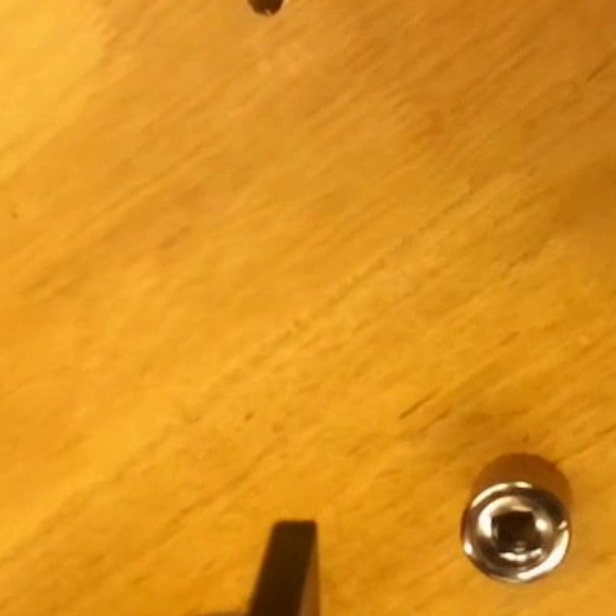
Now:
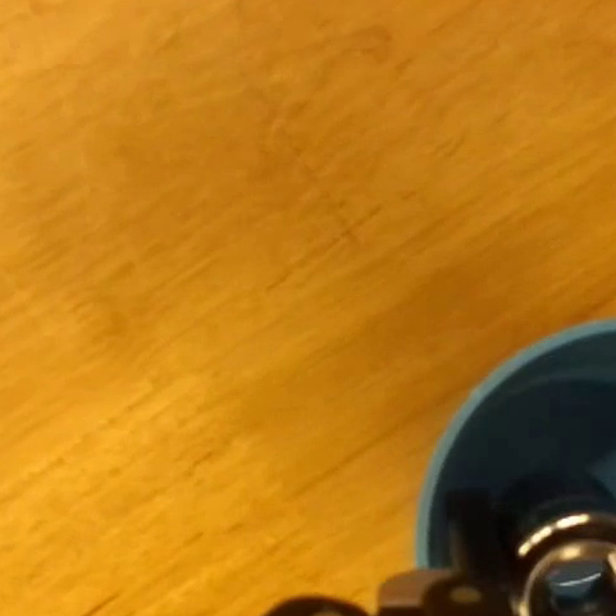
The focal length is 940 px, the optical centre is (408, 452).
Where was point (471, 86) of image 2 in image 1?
out of view
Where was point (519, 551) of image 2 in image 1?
moved
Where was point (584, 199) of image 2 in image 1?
out of view
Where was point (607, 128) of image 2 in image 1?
out of view
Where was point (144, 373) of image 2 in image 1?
[462, 172]
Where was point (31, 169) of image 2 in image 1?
out of view
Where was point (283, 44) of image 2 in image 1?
out of view
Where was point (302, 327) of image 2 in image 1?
out of view
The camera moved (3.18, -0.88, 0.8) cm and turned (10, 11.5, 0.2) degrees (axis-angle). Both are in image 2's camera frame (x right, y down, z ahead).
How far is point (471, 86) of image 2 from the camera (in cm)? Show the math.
Same point in image 1: out of view, so can't triangulate
Estimated depth: about 23.8 cm
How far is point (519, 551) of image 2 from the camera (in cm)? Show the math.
Same point in image 1: it moved, so can't triangulate
Estimated depth: about 15.5 cm
